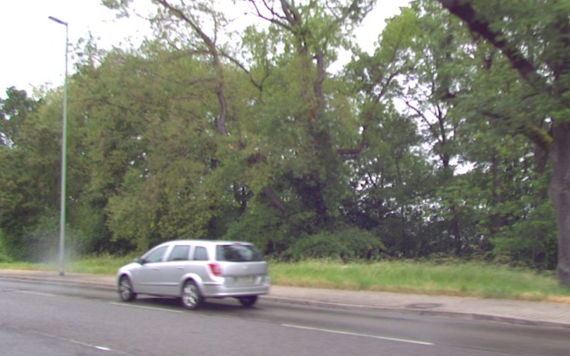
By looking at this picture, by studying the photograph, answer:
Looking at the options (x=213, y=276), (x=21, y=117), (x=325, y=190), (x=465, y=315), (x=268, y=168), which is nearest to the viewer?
(x=465, y=315)

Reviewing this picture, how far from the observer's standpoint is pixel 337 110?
106ft

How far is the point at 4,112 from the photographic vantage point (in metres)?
54.3

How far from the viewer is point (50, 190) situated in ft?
162

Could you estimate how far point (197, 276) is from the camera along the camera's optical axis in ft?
42.3

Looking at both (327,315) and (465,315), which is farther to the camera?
(327,315)

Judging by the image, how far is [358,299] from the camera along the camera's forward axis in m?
15.1

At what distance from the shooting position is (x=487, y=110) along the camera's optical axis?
1590 centimetres

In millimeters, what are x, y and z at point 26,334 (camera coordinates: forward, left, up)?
(10075, 4073, -2434)

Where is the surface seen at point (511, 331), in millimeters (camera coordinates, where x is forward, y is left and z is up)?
(10018, -3881, -2546)

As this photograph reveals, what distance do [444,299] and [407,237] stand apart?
39266mm

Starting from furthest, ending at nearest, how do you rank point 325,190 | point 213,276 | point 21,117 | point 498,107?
1. point 21,117
2. point 325,190
3. point 498,107
4. point 213,276

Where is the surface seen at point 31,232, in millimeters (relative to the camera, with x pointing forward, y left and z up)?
(45662, 17911, -3849)

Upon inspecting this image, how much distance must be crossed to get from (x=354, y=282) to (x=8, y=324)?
905cm

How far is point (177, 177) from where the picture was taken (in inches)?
1317

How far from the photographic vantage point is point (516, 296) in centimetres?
1312

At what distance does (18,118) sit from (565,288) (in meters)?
50.4

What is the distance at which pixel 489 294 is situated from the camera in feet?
44.3

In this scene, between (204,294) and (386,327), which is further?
(204,294)

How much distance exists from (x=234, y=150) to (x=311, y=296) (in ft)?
46.1

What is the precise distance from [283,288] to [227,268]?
4.36 ft

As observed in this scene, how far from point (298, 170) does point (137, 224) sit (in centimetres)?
767

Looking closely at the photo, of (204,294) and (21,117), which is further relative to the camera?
(21,117)
